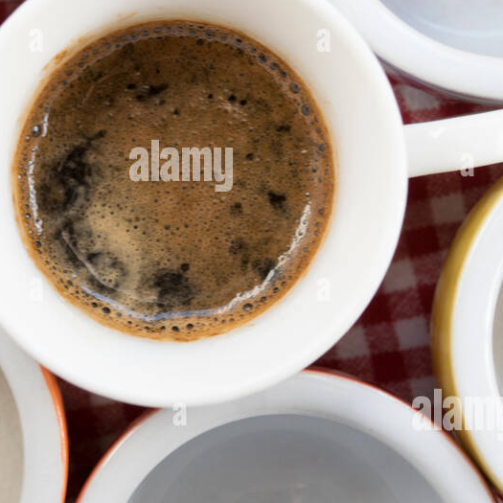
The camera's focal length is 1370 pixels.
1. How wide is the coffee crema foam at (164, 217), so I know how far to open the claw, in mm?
46mm
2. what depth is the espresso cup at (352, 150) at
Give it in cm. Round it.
19cm
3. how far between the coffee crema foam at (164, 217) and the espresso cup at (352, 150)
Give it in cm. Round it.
3cm
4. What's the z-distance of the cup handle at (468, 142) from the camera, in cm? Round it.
18cm
